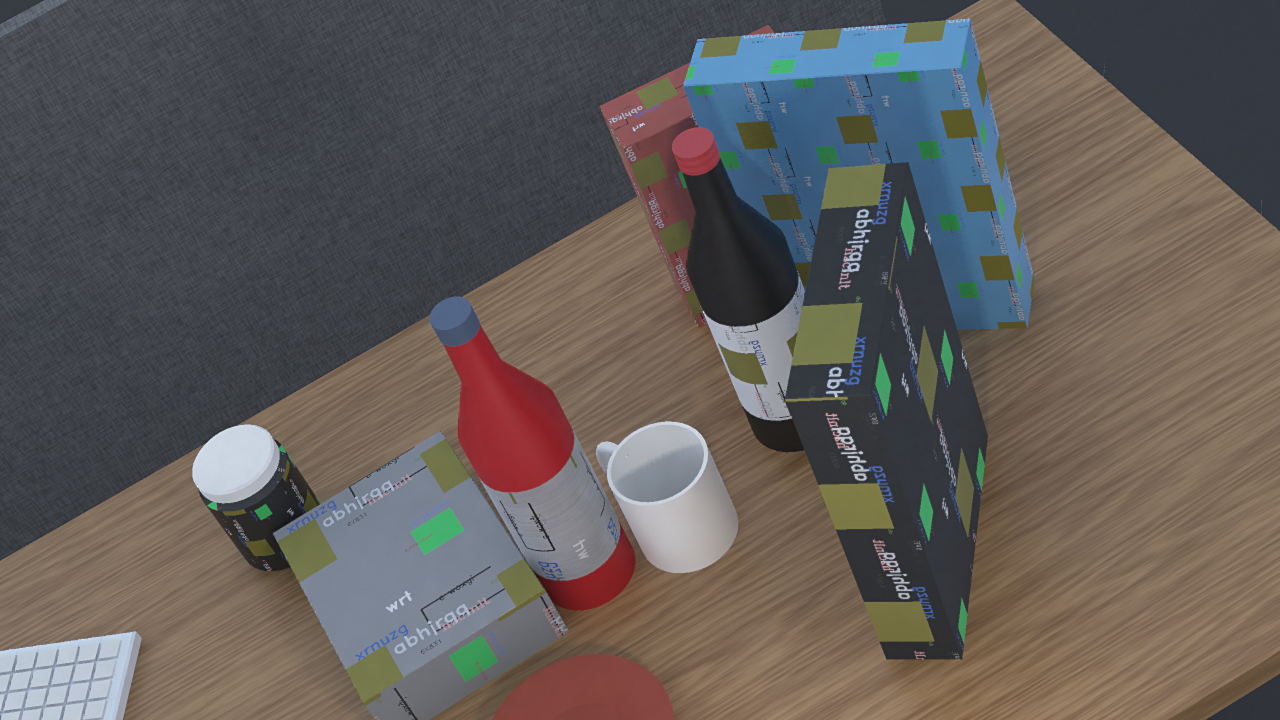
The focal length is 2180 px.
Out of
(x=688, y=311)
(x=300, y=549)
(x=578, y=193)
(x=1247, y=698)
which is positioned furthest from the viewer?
(x=578, y=193)

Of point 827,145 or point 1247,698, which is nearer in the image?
point 827,145

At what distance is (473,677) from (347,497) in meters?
0.194

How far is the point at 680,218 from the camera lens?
1.728m

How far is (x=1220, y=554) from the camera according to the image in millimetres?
1521

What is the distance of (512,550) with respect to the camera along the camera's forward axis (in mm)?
1638

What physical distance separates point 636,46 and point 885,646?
93.4cm

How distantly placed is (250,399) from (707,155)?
981 millimetres

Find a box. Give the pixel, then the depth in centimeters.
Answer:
(872, 117), 156.6 centimeters

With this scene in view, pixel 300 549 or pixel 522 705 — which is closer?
pixel 522 705

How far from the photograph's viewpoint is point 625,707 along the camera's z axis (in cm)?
157.9

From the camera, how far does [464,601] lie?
63.77 inches

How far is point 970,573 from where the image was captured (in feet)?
5.139

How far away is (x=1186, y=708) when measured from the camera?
4.770 ft

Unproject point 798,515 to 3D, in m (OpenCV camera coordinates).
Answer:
(0.120, 0.118, 1.654)

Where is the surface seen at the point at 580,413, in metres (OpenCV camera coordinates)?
(-0.049, 0.044, 1.790)

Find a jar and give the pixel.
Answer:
(252, 491)

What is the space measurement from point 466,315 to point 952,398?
1.145 ft

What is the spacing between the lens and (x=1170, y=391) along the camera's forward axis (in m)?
1.626
